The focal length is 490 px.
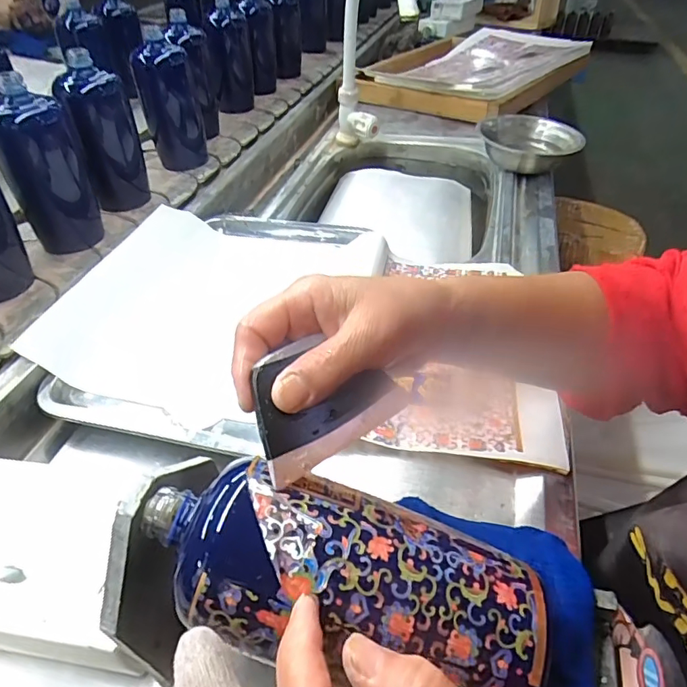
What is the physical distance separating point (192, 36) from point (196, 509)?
2.722 feet

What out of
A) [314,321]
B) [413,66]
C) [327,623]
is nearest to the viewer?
[327,623]

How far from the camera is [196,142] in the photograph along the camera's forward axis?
819 millimetres

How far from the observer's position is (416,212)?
32.21 inches

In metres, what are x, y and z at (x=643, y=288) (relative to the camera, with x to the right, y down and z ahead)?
(0.201, -0.037, 0.326)

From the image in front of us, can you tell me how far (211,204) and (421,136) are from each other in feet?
1.527

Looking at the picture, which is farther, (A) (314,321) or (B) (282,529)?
(A) (314,321)

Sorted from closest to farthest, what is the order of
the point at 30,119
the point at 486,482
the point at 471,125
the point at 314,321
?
the point at 314,321
the point at 486,482
the point at 30,119
the point at 471,125

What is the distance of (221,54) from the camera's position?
0.940 meters

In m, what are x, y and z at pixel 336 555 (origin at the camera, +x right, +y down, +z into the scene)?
(-0.003, 0.090, 0.213)

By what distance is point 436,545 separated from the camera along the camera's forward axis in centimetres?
22.9

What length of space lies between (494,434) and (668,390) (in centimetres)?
12.9

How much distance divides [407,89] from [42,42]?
1190mm

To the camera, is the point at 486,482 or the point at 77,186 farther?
the point at 77,186

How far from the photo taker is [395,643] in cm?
20.5

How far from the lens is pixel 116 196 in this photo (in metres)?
0.697

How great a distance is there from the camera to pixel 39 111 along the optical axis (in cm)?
54.0

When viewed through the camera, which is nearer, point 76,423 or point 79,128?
point 76,423

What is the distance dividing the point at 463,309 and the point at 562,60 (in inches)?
41.43

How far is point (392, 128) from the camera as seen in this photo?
3.196 ft

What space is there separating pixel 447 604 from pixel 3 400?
40.2 centimetres

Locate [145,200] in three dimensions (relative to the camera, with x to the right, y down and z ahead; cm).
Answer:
(-28.8, -20.9, 72.2)

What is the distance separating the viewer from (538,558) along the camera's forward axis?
0.961ft
